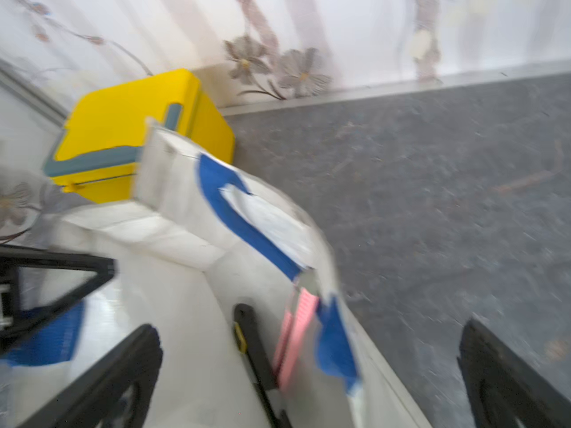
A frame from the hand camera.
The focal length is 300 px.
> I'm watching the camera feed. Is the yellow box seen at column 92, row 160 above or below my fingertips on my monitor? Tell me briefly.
In the image, the yellow box seen at column 92, row 160 is above the fingertips.
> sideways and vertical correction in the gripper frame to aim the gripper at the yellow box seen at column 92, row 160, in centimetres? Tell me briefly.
You'd move 29.1 cm left and 8.0 cm down.
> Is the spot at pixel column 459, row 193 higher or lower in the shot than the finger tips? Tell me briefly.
In the shot, the spot at pixel column 459, row 193 appears higher than the finger tips.
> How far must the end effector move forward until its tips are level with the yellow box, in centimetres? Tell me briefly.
Approximately 30.7 cm.
